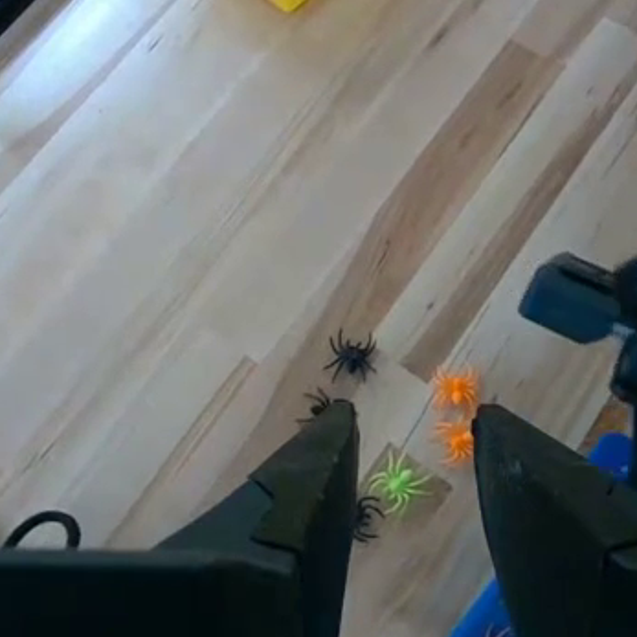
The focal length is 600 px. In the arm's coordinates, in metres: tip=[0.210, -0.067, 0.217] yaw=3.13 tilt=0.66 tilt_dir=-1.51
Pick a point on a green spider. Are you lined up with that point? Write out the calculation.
Green spider: pixel (401, 481)
Where the gripper would land if lowered vertically: (410, 491)
Offset right in the picture ≈ -0.005 m
Offset up in the picture ≈ 0.005 m
Picture right, in the arm's axes = (cos(yaw), sin(yaw)) = (cos(3.13), sin(3.13)) = (-1.000, 0.012)
Picture up, in the arm's axes = (-sin(yaw), cos(yaw)) = (-0.012, -1.000)
Move = offset right × picture right + offset up × picture up = -0.005 × (-1.000, 0.012) + 0.005 × (-0.012, -1.000) = (0.005, -0.005) m
New position = tip + move = (0.210, -0.067) + (0.005, -0.005) = (0.215, -0.072) m
Length of the move = √(0.005² + (-0.005)²) = 0.007 m
Lined up (within 0.02 m)? 0.007 < 0.02, so yes
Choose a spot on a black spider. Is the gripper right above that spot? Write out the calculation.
Black spider: pixel (353, 355)
Where the gripper would land if lowered vertically: (410, 491)
Offset right in the picture ≈ -0.032 m
Offset up in the picture ≈ 0.078 m
Picture right, in the arm's axes = (cos(yaw), sin(yaw)) = (cos(3.13), sin(3.13)) = (-1.000, 0.012)
Picture up, in the arm's axes = (-sin(yaw), cos(yaw)) = (-0.012, -1.000)
Move = offset right × picture right + offset up × picture up = -0.032 × (-1.000, 0.012) + 0.078 × (-0.012, -1.000) = (0.031, -0.078) m
New position = tip + move = (0.210, -0.067) + (0.031, -0.078) = (0.241, -0.145) m
Length of the move = √(0.031² + (-0.078)²) = 0.084 m
Lined up (within 0.02 m)? 0.084 ≥ 0.02, so no
